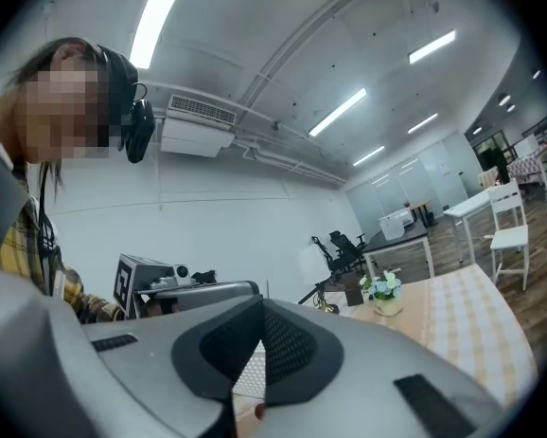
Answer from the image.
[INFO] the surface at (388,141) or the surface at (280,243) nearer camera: the surface at (280,243)
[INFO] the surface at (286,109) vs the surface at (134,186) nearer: the surface at (134,186)
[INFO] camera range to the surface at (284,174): 11.6 ft
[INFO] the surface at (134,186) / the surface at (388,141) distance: 22.8 ft
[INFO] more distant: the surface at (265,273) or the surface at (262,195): the surface at (262,195)
